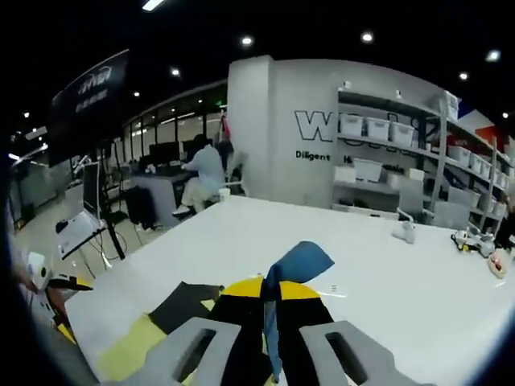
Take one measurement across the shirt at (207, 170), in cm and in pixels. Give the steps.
Real size ~ 38.6 cm
Edge pixels: (199, 179), (220, 157)
Size in the image = sqrt((220 - 199)**2 + (179 - 157)**2) = 30 px
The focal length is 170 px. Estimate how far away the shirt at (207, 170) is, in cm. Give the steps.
Distance = focal length * real size / size in the image = 170 * 38.6 / 30 = 218.7 cm
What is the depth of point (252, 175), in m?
2.591
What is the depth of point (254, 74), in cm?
206.3
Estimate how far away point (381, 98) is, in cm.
138.1
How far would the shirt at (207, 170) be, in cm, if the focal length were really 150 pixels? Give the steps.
Distance = focal length * real size / size in the image = 150 * 38.6 / 30 = 193.0 cm
